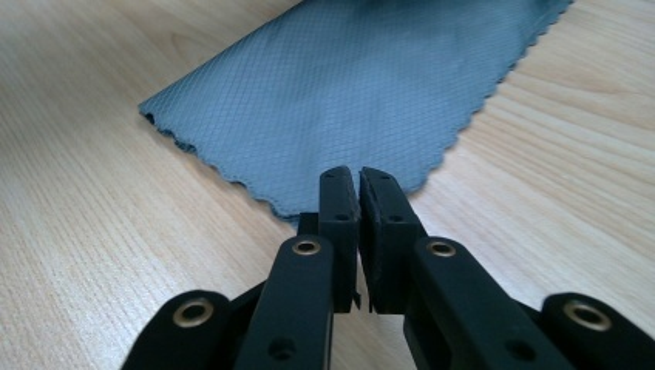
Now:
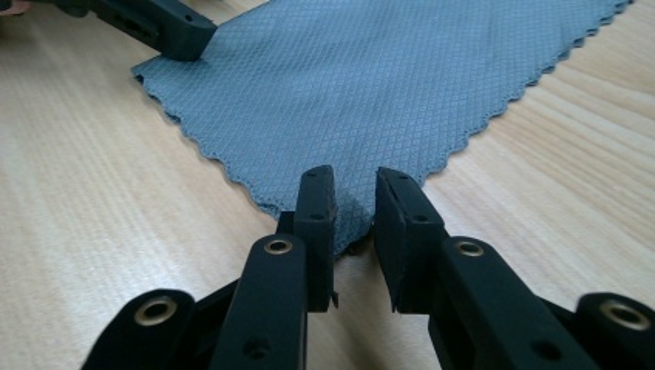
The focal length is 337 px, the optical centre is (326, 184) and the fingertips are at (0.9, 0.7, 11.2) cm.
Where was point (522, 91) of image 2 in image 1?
[493, 88]
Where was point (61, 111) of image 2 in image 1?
[58, 149]
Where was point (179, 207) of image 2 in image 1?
[173, 227]
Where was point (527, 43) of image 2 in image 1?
[492, 46]
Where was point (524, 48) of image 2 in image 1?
[490, 50]
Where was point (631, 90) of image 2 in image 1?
[573, 89]
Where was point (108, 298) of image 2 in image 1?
[114, 314]
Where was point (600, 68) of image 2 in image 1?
[545, 71]
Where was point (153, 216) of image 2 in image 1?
[150, 237]
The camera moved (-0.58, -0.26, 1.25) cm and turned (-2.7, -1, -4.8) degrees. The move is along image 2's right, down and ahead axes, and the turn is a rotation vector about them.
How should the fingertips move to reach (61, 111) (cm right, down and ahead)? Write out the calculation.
In image 1: (58, 149)
Lens distortion: small
With the camera's turn undone = (58, 149) rotated by (2.7, 1, 4.8) degrees = (70, 111)
Disparity in x = 70 - 61 = 9 px, too small to triangulate
Estimated depth ≈ 13.9 cm
Right of the camera ≈ -11.1 cm
Down from the camera ≈ -3.1 cm
From the fingertips = (right, down, depth) - fingertips = (-11.1, -3.1, 13.9) - (0.9, 0.7, 11.2) = (-12.0, -3.8, 2.7) cm
Would the fingertips close on that exact spot? no
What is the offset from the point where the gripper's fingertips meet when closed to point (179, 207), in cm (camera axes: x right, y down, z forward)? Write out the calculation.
In image 1: (173, 227)
Lens distortion: small
With the camera's turn undone = (173, 227) rotated by (2.7, 1, 4.8) degrees = (178, 198)
Disparity in y = 198 - 207 = -9 px, too small to triangulate
Estimated depth ≈ 11.7 cm
Right of the camera = (x - centre x) · depth / focal length = (179 - 326) · 11.7 / 337 = -5.1 cm
Down from the camera = (y - centre y) · depth / focal length = (207 - 184) · 11.7 / 337 = 0.8 cm
From the fingertips = (right, down, depth) - fingertips = (-5.1, 0.8, 11.7) - (0.9, 0.7, 11.2) = (-6.0, 0.1, 0.5) cm
Would the fingertips close on that exact spot? no
